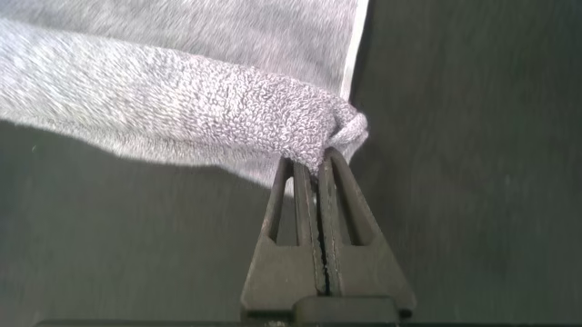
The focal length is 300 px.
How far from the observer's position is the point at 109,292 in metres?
0.23

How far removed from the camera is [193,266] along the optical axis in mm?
218

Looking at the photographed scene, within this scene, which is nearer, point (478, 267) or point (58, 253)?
point (478, 267)

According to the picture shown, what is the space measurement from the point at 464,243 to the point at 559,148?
83mm

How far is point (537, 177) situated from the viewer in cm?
18.5

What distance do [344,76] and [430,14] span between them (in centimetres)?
6.8

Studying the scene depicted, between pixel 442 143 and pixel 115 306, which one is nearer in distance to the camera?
pixel 442 143

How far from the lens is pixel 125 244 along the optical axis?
0.734ft

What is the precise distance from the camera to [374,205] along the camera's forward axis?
0.649 ft

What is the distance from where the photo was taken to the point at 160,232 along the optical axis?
0.22 meters

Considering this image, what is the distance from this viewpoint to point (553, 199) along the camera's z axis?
0.18 meters

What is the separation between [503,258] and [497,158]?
0.214 feet

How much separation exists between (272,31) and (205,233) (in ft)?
0.49

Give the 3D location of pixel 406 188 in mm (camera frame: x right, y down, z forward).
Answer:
(77, 14, 195)

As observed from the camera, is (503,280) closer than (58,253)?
Yes

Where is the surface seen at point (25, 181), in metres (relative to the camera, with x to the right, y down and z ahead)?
(-0.209, 0.012, 0.232)

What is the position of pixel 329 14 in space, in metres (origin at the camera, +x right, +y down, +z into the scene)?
(0.026, -0.097, 0.188)

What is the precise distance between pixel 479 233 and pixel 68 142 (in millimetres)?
304

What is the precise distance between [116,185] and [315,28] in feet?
0.60

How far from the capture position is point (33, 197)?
232 millimetres

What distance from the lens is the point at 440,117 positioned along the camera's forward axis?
0.19 meters
